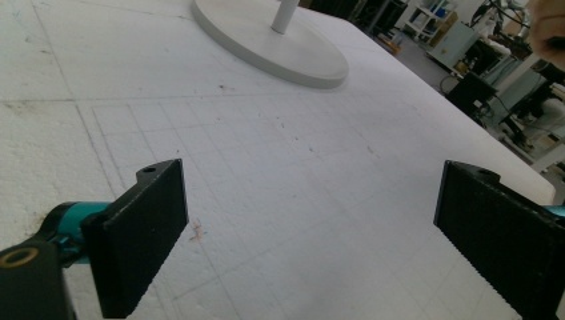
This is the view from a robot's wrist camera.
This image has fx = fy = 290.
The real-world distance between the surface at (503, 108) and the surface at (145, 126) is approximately 334.1 cm.
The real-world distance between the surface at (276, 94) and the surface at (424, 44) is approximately 414.7 cm.
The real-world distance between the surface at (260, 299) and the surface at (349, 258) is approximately 6.4 cm.
